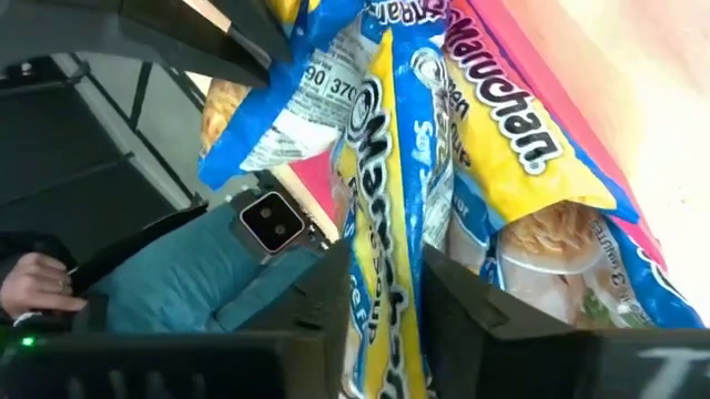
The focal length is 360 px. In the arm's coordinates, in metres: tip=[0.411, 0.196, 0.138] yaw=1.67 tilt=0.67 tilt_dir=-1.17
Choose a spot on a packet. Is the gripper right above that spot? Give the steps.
Packet: at (391, 155)
Where the gripper would land: (387, 260)
Offset right in the image ≈ -0.005 m
Offset up in the image ≈ 0.032 m
Image right, in the arm's axes = (cos(yaw), sin(yaw)) = (cos(1.67), sin(1.67)) = (-0.099, 0.995)
Image up, in the arm's axes = (-sin(yaw), cos(yaw)) = (-0.995, -0.099)
Move = offset right × image right + offset up × image up = -0.005 × (-0.099, 0.995) + 0.032 × (-0.995, -0.099) = (-0.031, -0.008) m
New position = tip + move = (0.411, 0.196) + (-0.031, -0.008) = (0.380, 0.188) m
Length of the move = √((-0.031)² + (-0.008)²) = 0.032 m
Lined up (within 0.02 m)? 0.032 ≥ 0.02, so no
